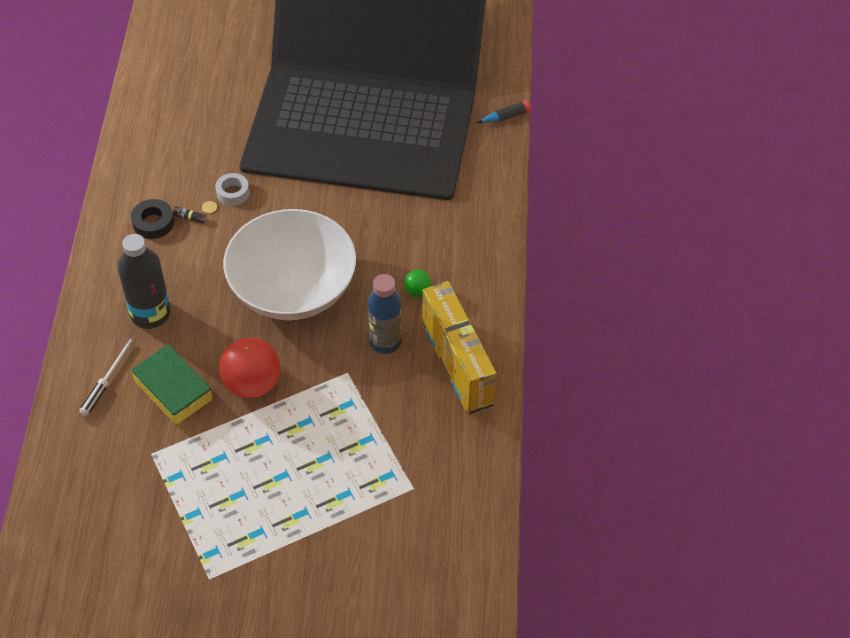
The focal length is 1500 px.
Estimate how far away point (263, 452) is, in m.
2.05
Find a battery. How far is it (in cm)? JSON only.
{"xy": [189, 214], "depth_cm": 227.8}
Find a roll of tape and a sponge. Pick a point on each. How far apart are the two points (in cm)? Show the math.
Roll of tape: at (151, 210), depth ≈ 228.5 cm
Sponge: at (172, 384), depth ≈ 207.8 cm
Difference in the image plane ≈ 26.4 cm
Depth difference = 228.5 - 207.8 = 20.7 cm
Distance = sqrt(difference in the image plane^2 + depth difference^2) = sqrt(26.4^2 + 20.7^2) = 33.5 cm
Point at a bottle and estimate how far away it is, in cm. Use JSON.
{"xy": [384, 315], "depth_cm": 207.2}
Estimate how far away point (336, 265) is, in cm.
221.1
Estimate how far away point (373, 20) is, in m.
2.42
